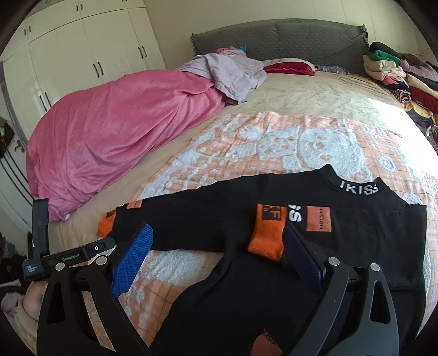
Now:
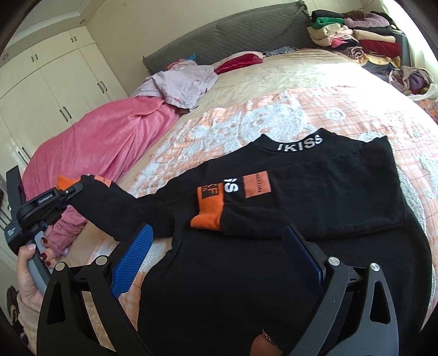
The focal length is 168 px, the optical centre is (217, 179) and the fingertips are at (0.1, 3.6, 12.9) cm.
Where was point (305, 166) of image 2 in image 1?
[363, 213]
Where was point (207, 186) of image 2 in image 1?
[269, 207]
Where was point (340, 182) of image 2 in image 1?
[385, 238]
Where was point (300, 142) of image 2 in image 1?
[360, 186]
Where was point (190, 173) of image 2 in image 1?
[244, 181]
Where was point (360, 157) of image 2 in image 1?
[403, 218]
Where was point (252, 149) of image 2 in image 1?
[317, 177]
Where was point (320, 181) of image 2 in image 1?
[371, 233]
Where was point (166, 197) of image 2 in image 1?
[214, 202]
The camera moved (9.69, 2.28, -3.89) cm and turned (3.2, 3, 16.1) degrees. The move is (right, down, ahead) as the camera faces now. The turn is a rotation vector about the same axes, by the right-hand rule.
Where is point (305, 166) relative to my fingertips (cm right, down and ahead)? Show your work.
In image 1: (363, 213)
Lens distortion: too large to triangulate
Depth by eye ≈ 25.4 cm
Right of the camera ≈ 14.6 cm
Down from the camera ≈ -2.2 cm
From the fingertips = (right, down, depth) - fingertips = (14.6, -2.2, 25.4) - (0.1, 3.6, 12.9) = (14.5, -5.8, 12.5) cm
Between the fingers? no
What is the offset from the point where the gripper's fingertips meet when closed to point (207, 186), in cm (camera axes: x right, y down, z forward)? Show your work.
In image 1: (269, 207)
Lens distortion: small
Without the rotation = (269, 207) rotated by (-3.2, -3, -16.1) degrees = (267, 202)
Disparity in x = 267 - 207 = 60 px
Pixels from centre = 267 - 217 = 50 px
Depth = (focal length × move right - pixels from centre × move ahead) / disparity = (168 × 9.69 - 50 × (-3.89)) / 60 = (1627.92 - (-194.5)) / 60 = 1822.42 / 60 = 30.4 cm
Right of the camera = (x - centre x) × depth / focal length = (207 - 217) × 30.4 / 168 = -1.8 cm
Down from the camera = (y - centre y) × depth / focal length = (186 - 179) × 30.4 / 168 = 1.3 cm
From the fingertips = (right, down, depth) - fingertips = (-1.8, 1.3, 30.4) - (0.1, 3.6, 12.9) = (-1.9, -2.3, 17.5) cm
Between the fingers? no
